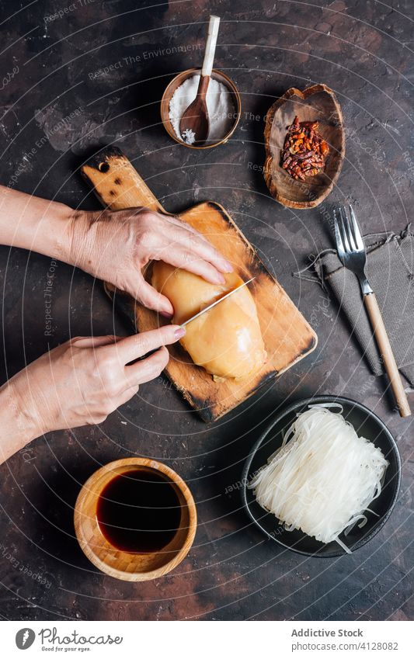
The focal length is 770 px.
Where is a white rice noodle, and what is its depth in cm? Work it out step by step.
Pixel: (321, 476)
Opposite edges: (292, 529), (342, 408)
Span in the image = sqrt((342 - 292)^2 + (529 - 408)^2) = 131 px
True span ≈ 12.0 cm
Distance = focal length * true span / span in the image = 770 * 12.0 / 131 = 70.5 cm
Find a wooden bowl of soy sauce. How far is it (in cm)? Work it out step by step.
Pixel: (135, 518)
Opposite edges: (110, 463), (161, 574)
Span in the image = sqrt((161 - 110)^2 + (574 - 463)^2) = 122 px
True span ≈ 11.1 cm
Distance = focal length * true span / span in the image = 770 * 11.1 / 122 = 70.1 cm
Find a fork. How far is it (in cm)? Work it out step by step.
Pixel: (358, 267)
Opposite edges: (339, 208), (406, 416)
Span in the image = sqrt((406 - 339)^2 + (416 - 208)^2) = 219 px
True span ≈ 21.3 cm
Distance = focal length * true span / span in the image = 770 * 21.3 / 219 = 74.9 cm
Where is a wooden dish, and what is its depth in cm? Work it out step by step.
Pixel: (276, 137)
Opposite edges: (296, 207), (311, 86)
Span in the image = sqrt((311 - 296)^2 + (207 - 86)^2) = 122 px
True span ≈ 11.8 cm
Distance = focal length * true span / span in the image = 770 * 11.8 / 122 = 74.5 cm
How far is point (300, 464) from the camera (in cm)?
70.7
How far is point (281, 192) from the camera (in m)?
0.742
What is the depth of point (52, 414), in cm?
67.3
